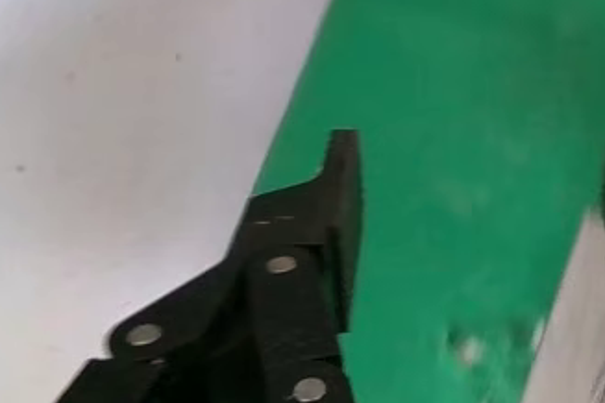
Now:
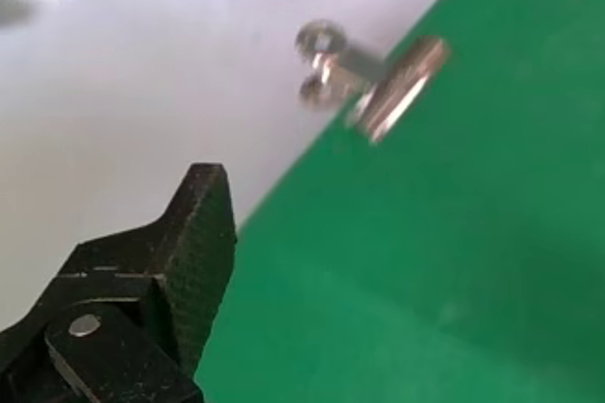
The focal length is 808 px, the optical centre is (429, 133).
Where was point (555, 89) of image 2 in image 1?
out of view
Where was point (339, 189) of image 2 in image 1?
out of view
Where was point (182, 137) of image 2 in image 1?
out of view
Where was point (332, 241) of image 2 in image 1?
out of view
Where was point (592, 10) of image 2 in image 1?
out of view
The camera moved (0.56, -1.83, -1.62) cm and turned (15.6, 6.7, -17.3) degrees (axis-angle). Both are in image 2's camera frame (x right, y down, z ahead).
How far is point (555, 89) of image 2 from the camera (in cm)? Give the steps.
In image 1: out of view, so can't triangulate
Depth by eye ~ 39.3 cm
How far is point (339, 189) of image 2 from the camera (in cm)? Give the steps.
In image 1: out of view, so can't triangulate
Depth by eye ~ 34.2 cm
